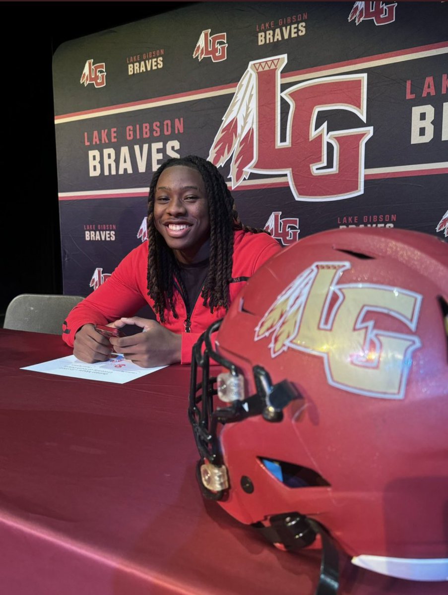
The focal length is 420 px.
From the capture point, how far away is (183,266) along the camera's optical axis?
138 centimetres

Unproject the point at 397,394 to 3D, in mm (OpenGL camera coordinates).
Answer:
(139, -78, -341)

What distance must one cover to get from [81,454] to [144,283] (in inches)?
34.3

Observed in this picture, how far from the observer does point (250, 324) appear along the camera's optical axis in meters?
0.42

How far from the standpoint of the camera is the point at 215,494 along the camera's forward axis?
426mm

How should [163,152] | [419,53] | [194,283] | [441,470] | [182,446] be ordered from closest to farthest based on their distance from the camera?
1. [441,470]
2. [182,446]
3. [194,283]
4. [419,53]
5. [163,152]

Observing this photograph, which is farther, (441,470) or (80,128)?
(80,128)

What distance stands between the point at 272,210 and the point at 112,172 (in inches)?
39.9

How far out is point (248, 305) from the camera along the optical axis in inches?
17.4

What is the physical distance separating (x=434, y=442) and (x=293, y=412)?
0.11 meters

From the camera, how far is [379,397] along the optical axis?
0.34 meters

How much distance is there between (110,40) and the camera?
7.66 feet

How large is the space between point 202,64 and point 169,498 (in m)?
2.11

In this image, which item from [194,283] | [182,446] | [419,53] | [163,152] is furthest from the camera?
[163,152]

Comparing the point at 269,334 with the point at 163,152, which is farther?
the point at 163,152

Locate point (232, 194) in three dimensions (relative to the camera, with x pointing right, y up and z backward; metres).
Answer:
(0.04, 0.51, -2.09)

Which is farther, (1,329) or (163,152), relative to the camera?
(163,152)

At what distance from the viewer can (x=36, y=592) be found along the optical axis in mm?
423

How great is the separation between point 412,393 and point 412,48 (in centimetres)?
174

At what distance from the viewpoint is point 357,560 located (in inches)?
14.2

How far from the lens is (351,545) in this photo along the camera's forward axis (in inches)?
14.4

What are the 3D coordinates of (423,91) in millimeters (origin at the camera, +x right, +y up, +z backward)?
(767, 789, -1629)

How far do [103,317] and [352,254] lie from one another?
1.04m
